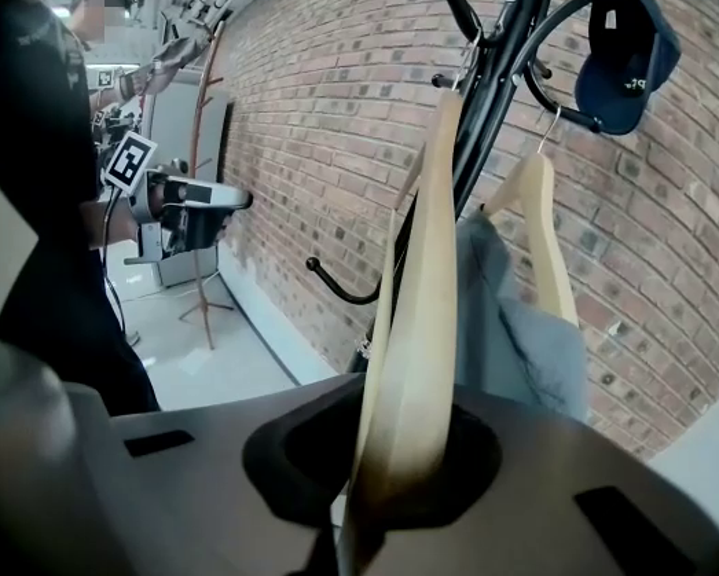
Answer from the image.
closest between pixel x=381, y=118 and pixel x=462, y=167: Pixel x=462, y=167.
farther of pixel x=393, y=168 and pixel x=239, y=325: Pixel x=239, y=325.
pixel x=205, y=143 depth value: 109 centimetres.
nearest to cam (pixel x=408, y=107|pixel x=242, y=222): Pixel x=408, y=107.
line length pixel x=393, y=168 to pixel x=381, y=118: 16 centimetres.
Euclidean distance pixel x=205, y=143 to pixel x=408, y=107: 148 centimetres.
